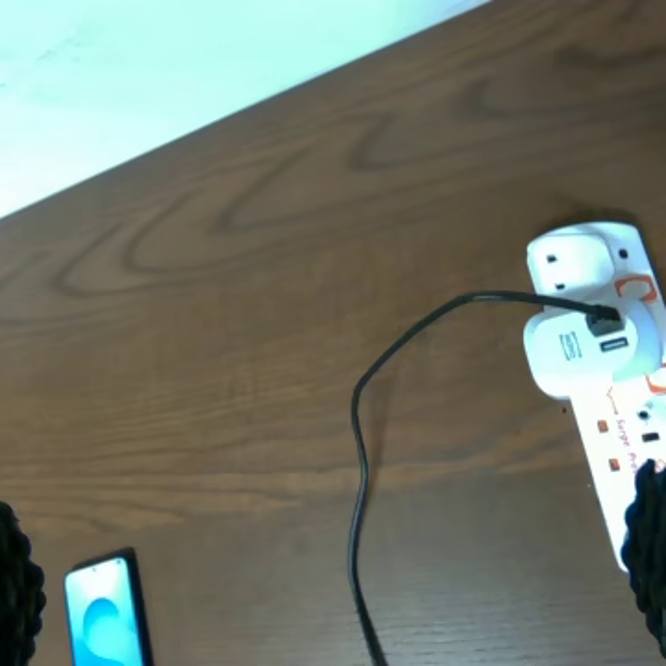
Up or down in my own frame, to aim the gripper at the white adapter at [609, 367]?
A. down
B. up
A
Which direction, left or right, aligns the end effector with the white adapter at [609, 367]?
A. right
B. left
A
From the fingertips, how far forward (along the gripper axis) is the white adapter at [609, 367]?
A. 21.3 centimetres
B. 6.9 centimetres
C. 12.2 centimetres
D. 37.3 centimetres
A
